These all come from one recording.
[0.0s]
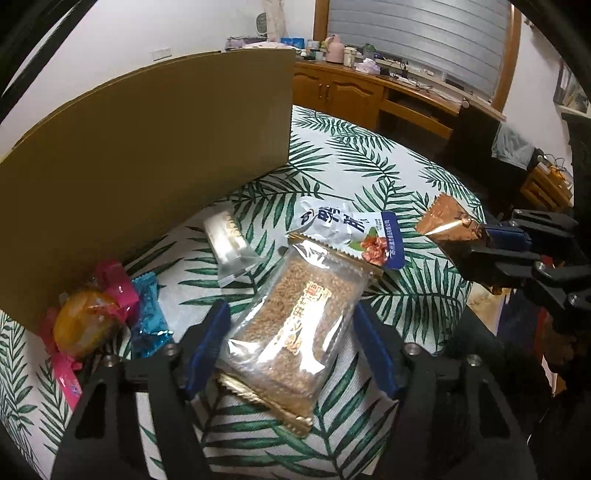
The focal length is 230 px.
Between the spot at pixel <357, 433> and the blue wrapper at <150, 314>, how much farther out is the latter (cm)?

2.1cm.

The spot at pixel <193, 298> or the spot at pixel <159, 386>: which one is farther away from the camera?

The spot at pixel <193, 298>.

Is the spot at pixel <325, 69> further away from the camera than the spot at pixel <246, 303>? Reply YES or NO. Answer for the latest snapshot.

YES.

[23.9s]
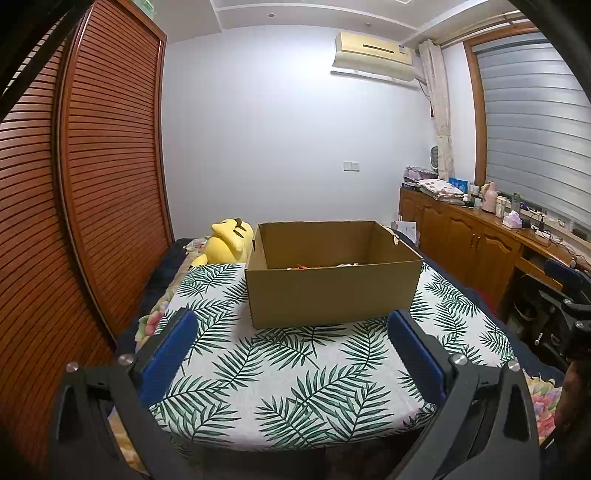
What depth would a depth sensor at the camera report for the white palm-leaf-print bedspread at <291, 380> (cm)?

28.3cm.

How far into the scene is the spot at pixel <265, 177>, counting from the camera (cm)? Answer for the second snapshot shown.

209.7cm.

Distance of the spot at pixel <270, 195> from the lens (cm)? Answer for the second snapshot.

217.2cm.

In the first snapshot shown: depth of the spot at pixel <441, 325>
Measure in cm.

12.8cm.

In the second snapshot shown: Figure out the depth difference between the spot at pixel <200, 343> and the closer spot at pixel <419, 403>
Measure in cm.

12.2cm.

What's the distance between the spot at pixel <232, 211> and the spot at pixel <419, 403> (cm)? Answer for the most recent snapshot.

219.1cm.

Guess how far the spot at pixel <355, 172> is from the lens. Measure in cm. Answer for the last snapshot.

216.9cm.

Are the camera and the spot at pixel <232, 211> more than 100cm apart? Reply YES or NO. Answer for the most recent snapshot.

YES.

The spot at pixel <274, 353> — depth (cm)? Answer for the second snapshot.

33.2cm.

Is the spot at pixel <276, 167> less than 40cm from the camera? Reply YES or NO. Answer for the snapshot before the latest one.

YES.

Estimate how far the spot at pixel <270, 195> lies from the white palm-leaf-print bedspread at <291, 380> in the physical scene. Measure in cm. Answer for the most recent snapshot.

202.0cm.

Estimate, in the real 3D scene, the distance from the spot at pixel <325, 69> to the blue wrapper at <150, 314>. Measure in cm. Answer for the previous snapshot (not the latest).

154.7cm.

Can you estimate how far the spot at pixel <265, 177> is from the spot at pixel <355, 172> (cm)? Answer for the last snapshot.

89.9cm.

